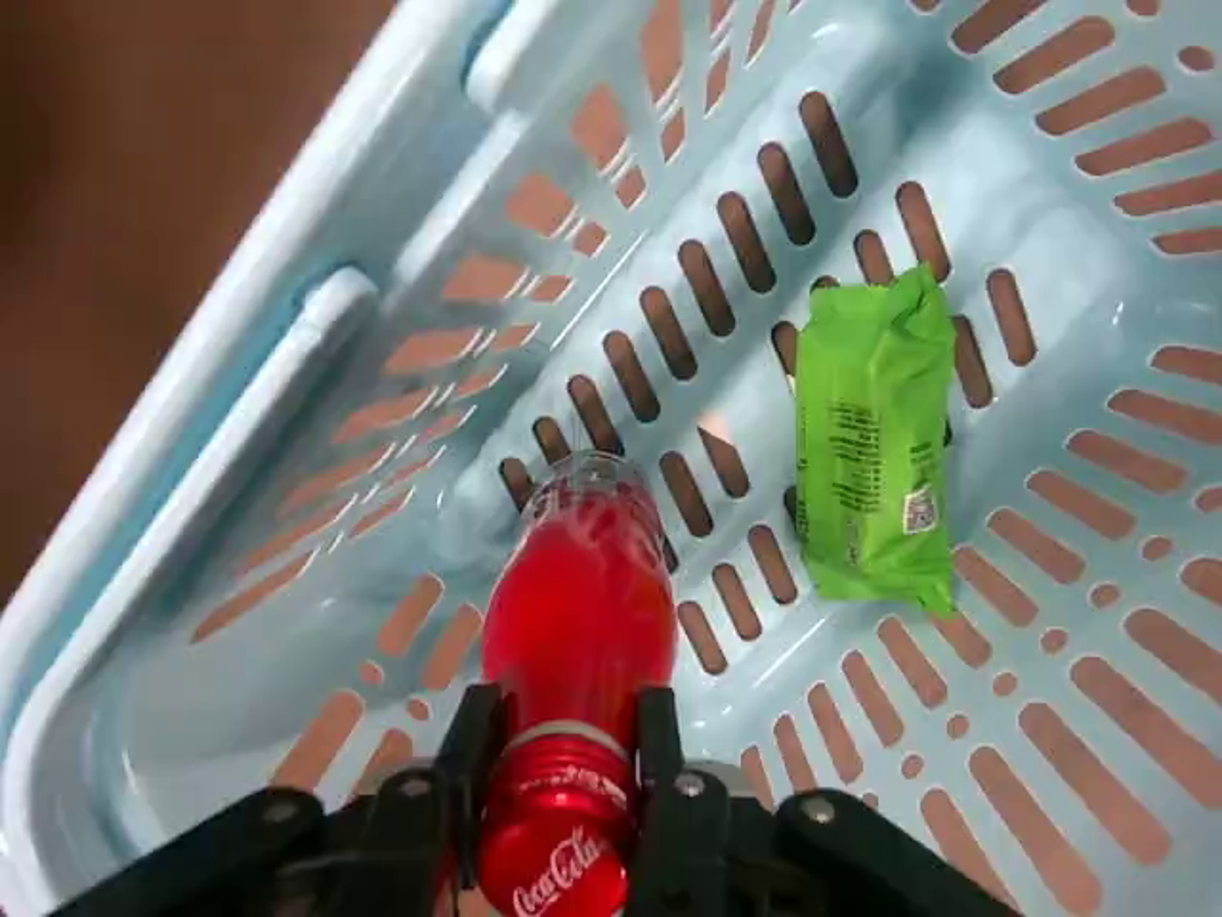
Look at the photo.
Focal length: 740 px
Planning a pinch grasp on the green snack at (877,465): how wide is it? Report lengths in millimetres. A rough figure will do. approximately 50 mm
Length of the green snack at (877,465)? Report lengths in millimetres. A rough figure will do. approximately 114 mm
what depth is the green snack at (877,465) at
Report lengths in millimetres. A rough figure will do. approximately 240 mm
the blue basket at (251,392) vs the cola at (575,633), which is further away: the cola
